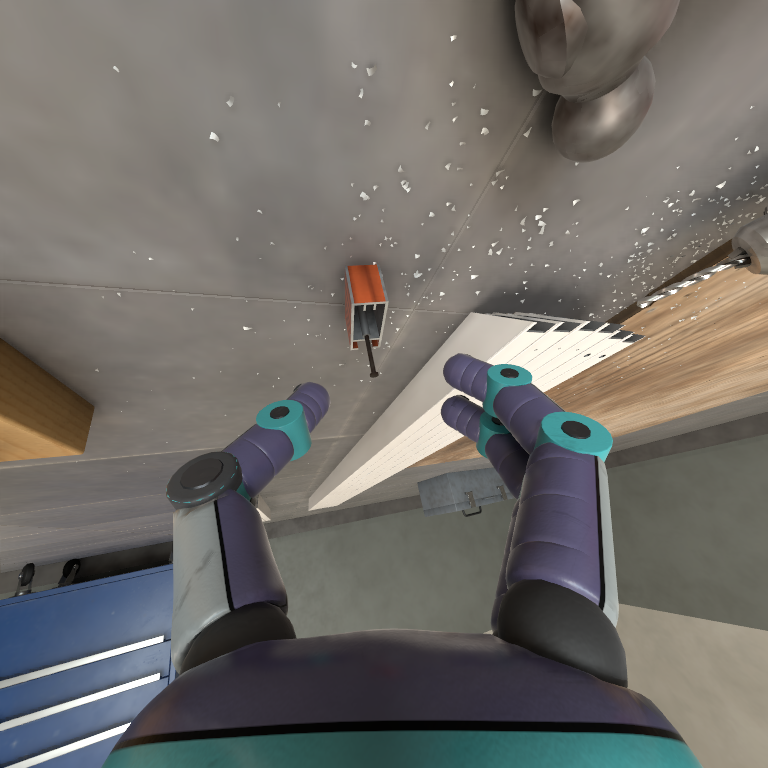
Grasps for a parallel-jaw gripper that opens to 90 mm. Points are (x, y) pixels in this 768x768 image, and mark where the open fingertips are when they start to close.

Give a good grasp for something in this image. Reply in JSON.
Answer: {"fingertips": [[327, 323], [402, 317]]}

